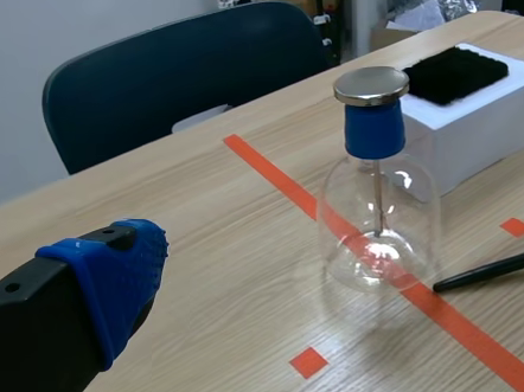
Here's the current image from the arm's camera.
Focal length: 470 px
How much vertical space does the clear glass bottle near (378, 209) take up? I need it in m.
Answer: 0.155m
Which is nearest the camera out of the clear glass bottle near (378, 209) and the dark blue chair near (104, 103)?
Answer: the clear glass bottle
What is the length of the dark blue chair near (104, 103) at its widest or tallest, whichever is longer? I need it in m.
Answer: 0.426m
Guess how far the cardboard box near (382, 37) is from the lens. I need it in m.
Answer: 2.183m
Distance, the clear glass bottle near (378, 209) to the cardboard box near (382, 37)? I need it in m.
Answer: 2.117m
